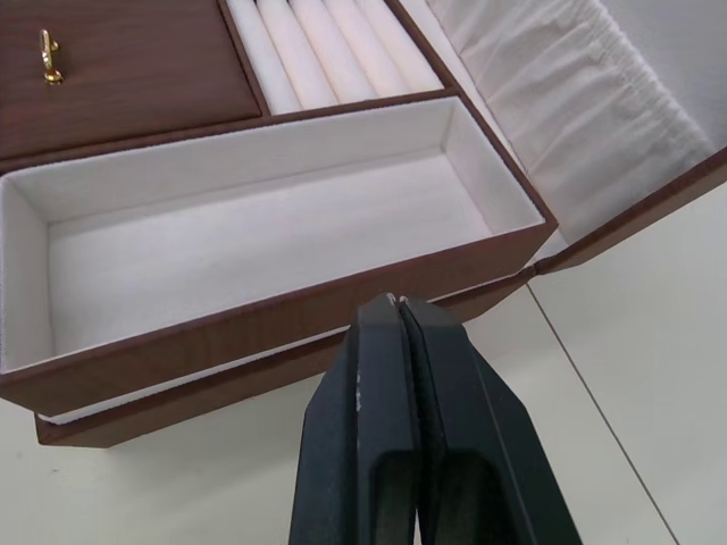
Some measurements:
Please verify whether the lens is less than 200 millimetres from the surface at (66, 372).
Yes
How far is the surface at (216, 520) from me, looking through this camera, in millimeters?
164
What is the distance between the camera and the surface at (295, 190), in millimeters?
161
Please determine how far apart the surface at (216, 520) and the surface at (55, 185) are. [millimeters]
129
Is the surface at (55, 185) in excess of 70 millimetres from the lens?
Yes
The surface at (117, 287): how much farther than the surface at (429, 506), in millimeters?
74
